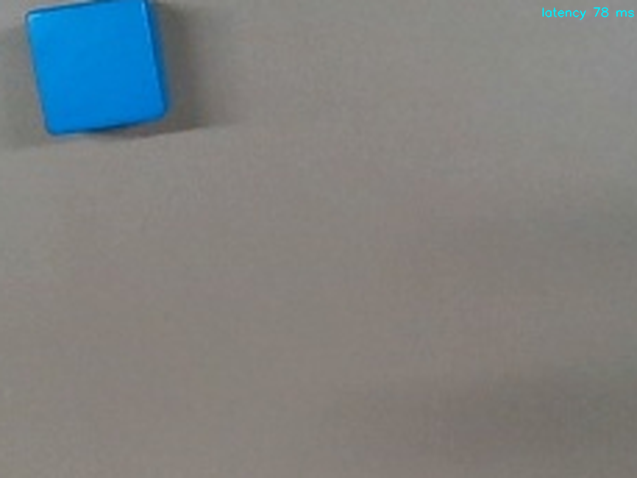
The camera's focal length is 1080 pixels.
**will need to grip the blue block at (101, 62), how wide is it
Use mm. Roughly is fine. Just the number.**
51

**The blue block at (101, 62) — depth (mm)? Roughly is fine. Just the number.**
428

